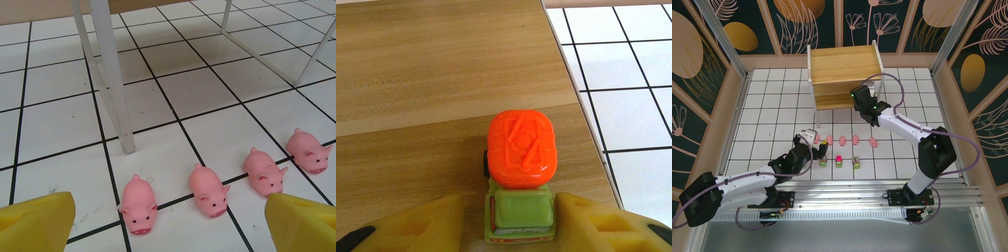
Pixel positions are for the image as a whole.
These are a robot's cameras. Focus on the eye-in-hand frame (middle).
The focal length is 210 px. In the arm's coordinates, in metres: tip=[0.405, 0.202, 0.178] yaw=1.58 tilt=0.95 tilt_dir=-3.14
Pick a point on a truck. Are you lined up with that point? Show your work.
Truck: at (520, 178)
Spot straight below the gripper: (508, 204)
Offset right in the image ≈ 0.005 m
Offset up in the image ≈ 0.004 m
Image right, in the arm's axes = (cos(yaw), sin(yaw)) = (cos(1.58), sin(1.58)) = (-0.009, 1.000)
Image up, in the arm's axes = (-sin(yaw), cos(yaw)) = (-1.000, -0.009)
Move = offset right × image right + offset up × image up = 0.005 × (-0.009, 1.000) + 0.004 × (-1.000, -0.009) = (-0.004, 0.005) m
New position = tip + move = (0.405, 0.202) + (-0.004, 0.005) = (0.401, 0.207) m
Distance to move = √((-0.004)² + 0.005²) = 0.006 m
Lined up (within 0.02 m)? 0.006 < 0.02, so yes
